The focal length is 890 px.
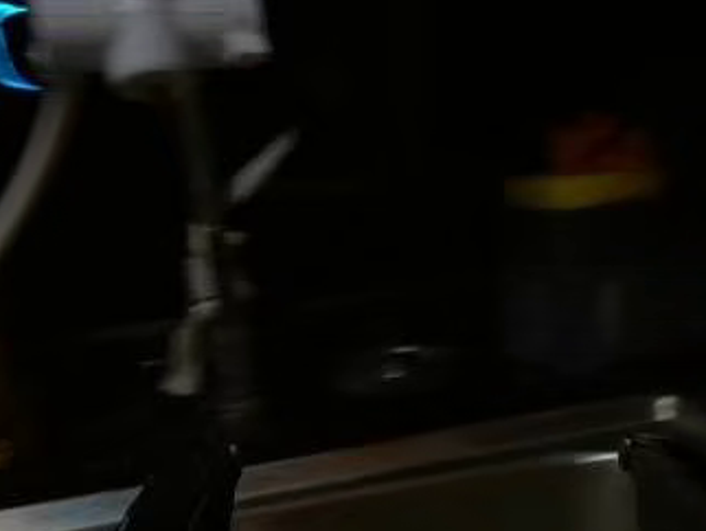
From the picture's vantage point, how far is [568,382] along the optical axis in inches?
21.57

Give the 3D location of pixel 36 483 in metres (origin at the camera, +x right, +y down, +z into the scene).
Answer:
(-0.175, 0.121, 0.484)

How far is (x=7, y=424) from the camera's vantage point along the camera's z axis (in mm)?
507

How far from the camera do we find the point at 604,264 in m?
0.539

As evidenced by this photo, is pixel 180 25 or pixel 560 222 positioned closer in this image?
pixel 180 25

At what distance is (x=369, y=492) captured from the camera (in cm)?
48.2

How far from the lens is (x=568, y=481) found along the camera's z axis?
500mm

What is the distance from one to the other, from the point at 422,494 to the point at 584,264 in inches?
6.74

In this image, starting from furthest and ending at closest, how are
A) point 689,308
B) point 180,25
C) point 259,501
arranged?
point 689,308 > point 259,501 > point 180,25

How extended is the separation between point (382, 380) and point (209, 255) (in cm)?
13.4

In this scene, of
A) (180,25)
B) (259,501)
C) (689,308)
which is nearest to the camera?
(180,25)

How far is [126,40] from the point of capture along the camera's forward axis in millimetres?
327

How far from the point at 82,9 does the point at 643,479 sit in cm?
28.4

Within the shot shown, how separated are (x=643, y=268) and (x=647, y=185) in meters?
0.051

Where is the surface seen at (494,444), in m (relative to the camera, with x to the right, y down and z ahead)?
(0.083, 0.104, 0.511)

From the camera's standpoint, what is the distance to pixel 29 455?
1.668 ft

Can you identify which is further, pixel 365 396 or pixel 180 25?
pixel 365 396

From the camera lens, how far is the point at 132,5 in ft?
1.078

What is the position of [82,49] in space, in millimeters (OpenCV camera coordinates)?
(-97, -77, 328)

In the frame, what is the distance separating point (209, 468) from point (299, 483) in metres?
0.404

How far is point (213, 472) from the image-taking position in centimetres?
9.3

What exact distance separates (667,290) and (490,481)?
170 mm

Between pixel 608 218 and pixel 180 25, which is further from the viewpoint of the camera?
pixel 608 218
